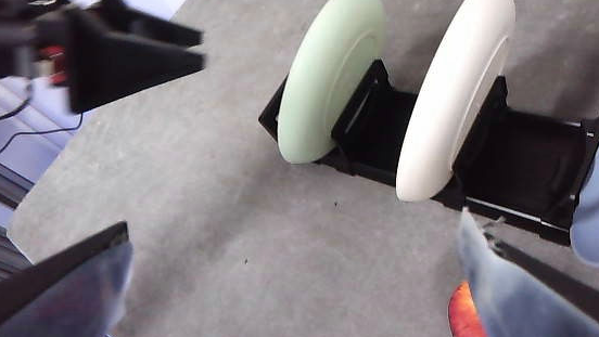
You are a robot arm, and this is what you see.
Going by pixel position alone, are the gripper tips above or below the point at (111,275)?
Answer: above
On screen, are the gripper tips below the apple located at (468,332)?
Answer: no
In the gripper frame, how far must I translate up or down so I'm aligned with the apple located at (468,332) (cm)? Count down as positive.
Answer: 18.5
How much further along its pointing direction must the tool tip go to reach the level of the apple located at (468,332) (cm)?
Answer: 16.6
